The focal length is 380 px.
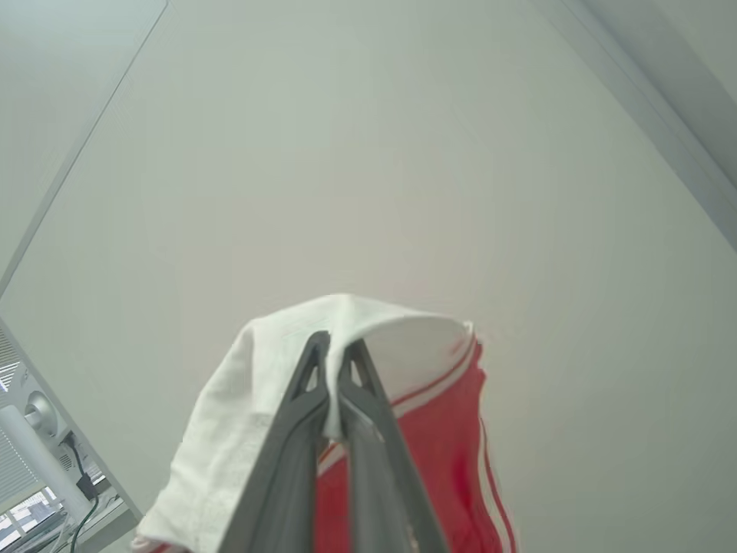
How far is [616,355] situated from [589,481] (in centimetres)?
14.7

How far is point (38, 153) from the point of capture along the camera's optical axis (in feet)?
1.51

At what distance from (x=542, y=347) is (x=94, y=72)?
603mm

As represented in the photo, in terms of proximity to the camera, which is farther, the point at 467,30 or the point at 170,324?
the point at 170,324

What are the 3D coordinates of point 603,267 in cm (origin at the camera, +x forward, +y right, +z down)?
(38.4, 22.3, -0.8)

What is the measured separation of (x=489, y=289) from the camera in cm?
40.9

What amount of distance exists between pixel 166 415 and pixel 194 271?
23.0 cm

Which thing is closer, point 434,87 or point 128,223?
point 434,87

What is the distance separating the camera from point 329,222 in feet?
1.35

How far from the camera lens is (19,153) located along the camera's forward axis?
467 millimetres

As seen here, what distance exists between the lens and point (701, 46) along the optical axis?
323 mm

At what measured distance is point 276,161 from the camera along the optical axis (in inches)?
15.91

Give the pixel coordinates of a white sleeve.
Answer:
(253, 376)

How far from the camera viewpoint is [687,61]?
32.9cm

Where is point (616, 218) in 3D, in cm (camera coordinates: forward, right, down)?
(37.2, 22.7, -5.3)

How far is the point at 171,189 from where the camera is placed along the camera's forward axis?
434mm

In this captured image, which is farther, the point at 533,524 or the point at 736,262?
the point at 533,524

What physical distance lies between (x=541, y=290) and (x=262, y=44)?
379 millimetres
